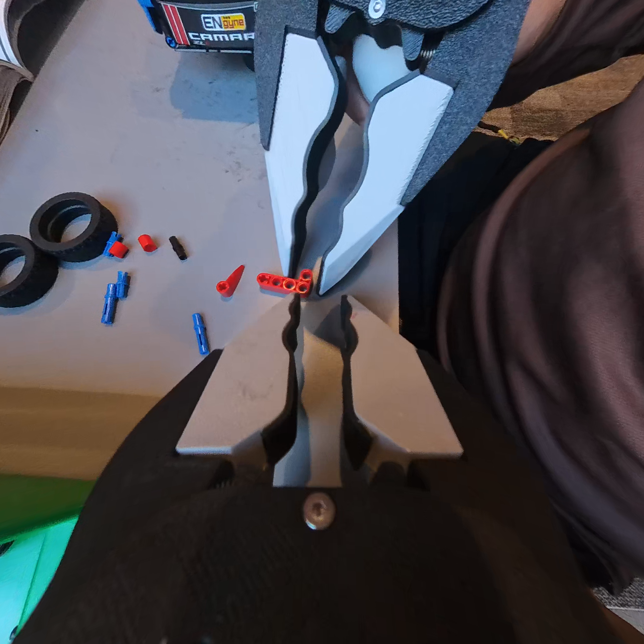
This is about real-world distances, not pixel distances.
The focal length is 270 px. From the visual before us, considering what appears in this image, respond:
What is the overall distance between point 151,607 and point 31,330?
19.1cm

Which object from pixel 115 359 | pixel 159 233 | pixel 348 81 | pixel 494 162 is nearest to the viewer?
pixel 348 81

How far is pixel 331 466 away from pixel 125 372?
12.4 centimetres

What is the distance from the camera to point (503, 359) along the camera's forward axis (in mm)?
183

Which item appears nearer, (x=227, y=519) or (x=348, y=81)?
(x=227, y=519)

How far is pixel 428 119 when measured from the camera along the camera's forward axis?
100 millimetres

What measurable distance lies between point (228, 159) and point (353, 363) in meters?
0.180

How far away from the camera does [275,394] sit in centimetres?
7.8

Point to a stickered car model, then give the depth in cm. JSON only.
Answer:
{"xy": [209, 28], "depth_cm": 17.3}

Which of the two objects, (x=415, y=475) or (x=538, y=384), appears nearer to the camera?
(x=415, y=475)

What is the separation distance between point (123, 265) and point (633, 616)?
1.237m

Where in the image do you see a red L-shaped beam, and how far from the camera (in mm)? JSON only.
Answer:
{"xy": [278, 281], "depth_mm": 162}

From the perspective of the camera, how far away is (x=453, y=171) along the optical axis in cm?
28.5

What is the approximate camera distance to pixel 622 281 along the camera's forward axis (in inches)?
4.92

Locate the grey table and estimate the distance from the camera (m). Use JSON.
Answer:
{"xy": [157, 146], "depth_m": 0.195}

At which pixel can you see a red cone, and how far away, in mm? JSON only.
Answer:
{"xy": [230, 282], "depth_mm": 159}

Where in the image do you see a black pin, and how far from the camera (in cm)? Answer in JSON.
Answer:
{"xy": [177, 248], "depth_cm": 16.7}

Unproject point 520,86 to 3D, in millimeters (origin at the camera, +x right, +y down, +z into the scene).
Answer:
(140, -167, 191)

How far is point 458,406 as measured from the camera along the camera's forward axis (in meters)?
0.074

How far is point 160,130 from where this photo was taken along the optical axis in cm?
19.9

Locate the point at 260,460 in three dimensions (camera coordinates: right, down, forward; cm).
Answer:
(-1.6, 3.5, 6.9)

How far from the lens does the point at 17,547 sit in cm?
12.7
